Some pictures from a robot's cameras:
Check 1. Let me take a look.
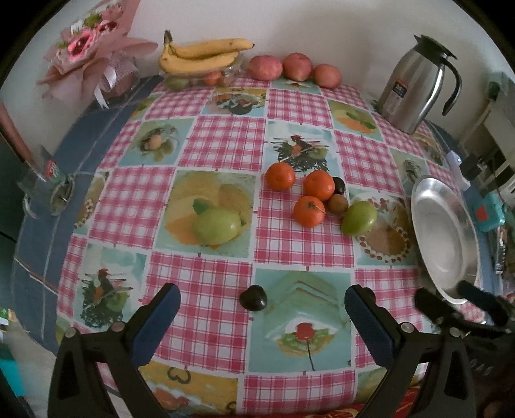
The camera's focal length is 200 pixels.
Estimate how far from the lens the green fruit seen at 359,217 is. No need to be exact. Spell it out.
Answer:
Eight inches.
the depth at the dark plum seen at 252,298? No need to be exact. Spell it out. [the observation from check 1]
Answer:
Seven inches.
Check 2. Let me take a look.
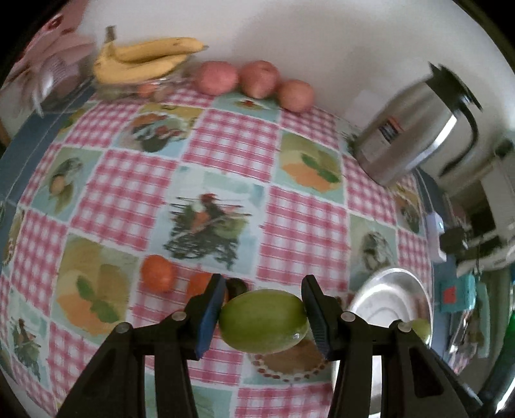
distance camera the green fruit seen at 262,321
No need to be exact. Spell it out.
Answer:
Three inches.
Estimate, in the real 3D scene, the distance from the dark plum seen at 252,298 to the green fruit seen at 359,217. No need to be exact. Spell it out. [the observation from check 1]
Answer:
Six inches.
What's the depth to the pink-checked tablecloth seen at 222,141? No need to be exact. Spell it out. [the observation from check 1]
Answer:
Eleven inches.
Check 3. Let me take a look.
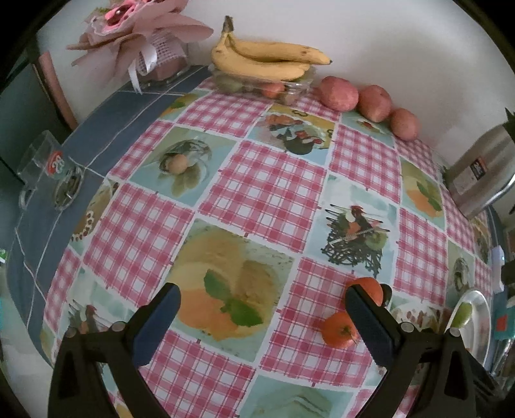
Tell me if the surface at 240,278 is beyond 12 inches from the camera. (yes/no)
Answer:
No.
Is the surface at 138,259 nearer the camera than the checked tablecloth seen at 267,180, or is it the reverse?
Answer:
The surface at 138,259.
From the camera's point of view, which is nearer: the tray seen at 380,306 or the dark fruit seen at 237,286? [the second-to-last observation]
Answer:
The dark fruit.
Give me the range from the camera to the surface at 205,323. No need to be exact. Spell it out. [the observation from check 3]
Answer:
Seven inches.
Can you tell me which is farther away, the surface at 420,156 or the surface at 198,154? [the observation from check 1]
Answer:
The surface at 420,156.
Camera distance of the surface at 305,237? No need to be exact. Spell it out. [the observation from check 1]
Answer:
Nine inches.
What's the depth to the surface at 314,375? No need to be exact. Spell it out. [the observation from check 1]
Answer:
Six inches.
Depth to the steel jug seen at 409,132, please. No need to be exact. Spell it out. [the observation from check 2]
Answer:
Nine inches.
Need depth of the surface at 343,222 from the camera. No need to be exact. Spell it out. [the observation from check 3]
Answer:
Nine inches.
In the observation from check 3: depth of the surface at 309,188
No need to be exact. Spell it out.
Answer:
Nine inches.
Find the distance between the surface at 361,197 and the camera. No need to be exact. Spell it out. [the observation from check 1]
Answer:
Ten inches.
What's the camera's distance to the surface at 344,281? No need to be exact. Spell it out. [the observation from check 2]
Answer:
Nine inches.
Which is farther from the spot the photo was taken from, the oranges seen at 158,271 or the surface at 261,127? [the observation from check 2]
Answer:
The surface at 261,127.
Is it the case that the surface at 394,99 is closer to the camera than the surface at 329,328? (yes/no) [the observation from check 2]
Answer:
No.
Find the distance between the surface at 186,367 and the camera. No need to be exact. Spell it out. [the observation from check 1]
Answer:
Six inches.
